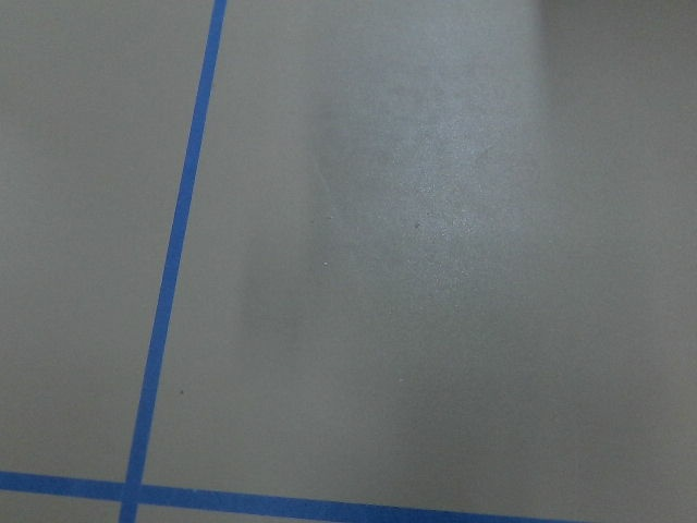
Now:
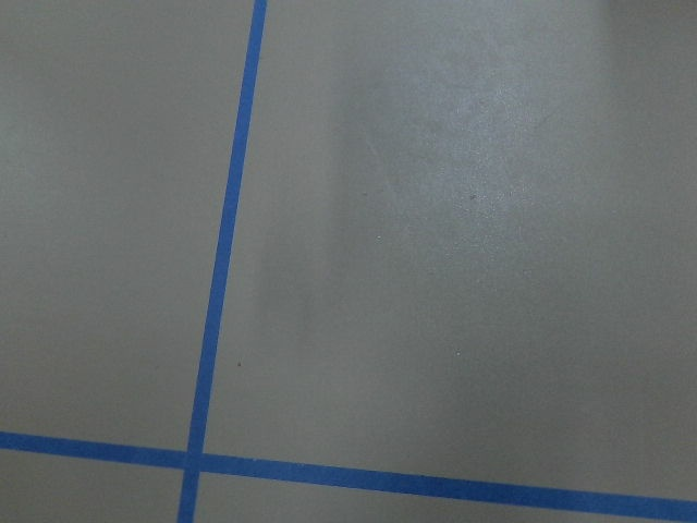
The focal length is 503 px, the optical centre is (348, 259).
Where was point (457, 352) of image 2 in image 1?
[400, 378]
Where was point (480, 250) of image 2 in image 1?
[424, 277]
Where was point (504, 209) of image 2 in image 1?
[447, 238]
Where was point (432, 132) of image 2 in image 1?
[379, 162]
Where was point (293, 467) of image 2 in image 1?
[234, 498]
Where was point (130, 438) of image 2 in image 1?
[66, 470]
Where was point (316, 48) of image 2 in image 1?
[268, 78]
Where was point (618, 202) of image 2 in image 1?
[553, 232]
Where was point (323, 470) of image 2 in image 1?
[265, 500]
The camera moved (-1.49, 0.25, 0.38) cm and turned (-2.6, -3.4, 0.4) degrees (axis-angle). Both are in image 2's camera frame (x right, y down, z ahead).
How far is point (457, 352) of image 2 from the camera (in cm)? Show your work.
Same point in image 1: (400, 378)
Lens distortion: small
Corrected for the turn = (400, 378) rotated by (2.6, 3.4, -0.4) degrees = (430, 355)
Parallax in x = 430 - 457 = -27 px
Pixels from centre = 430 - 348 = 82 px
Depth = (focal length × move right - pixels from centre × move ahead) / parallax = (503 × (-1.49) - 82 × 0.38) / (-27) = (-749.47 - 31.16) / (-27) = -780.63 / (-27) = 28.9 cm
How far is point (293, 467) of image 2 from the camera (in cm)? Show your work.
Same point in image 1: (234, 498)
Lens distortion: small
Corrected for the turn = (234, 498) rotated by (2.6, 3.4, -0.4) degrees = (268, 469)
Parallax in x = 268 - 293 = -25 px
Pixels from centre = 268 - 348 = -80 px
Depth = (focal length × move right - pixels from centre × move ahead) / parallax = (503 × (-1.49) - (-80) × 0.38) / (-25) = (-749.47 - (-30.4)) / (-25) = -719.07 / (-25) = 28.8 cm
